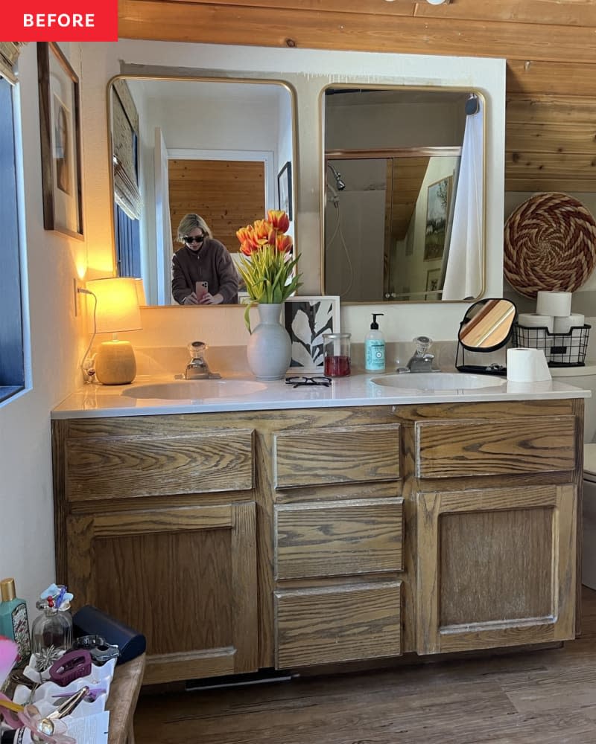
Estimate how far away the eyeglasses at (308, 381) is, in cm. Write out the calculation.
Edges: (284, 382), (331, 380)
Actual size ≈ 14.4 cm
Apparent size = √((331 − 284)² + (382 − 380)²) = 47 px
Focal length ≈ 660 px
Distance = focal length × actual size ÷ apparent size = 660 × 14.4 ÷ 47 = 202.2 cm
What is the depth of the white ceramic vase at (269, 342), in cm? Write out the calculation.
Edges: (269, 304), (269, 380)
Actual size ≈ 24.6 cm
Apparent size = 380 − 304 = 76 px
Distance = focal length × actual size ÷ apparent size = 660 × 24.6 ÷ 76 = 213.6 cm
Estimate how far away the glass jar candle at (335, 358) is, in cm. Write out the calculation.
Edges: (337, 333), (338, 377)
Actual size ≈ 15.0 cm
Apparent size = √((338 − 337)² + (377 − 333)²) = 44 px
Distance = focal length × actual size ÷ apparent size = 660 × 15.0 ÷ 44 = 225.0 cm
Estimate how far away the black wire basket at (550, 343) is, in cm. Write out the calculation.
Edges: (513, 346), (588, 345)
Actual size ≈ 29.8 cm
Apparent size = √((588 − 513)² + (346 − 345)²) = 75 px
Distance = focal length × actual size ÷ apparent size = 660 × 29.8 ÷ 75 = 262.2 cm
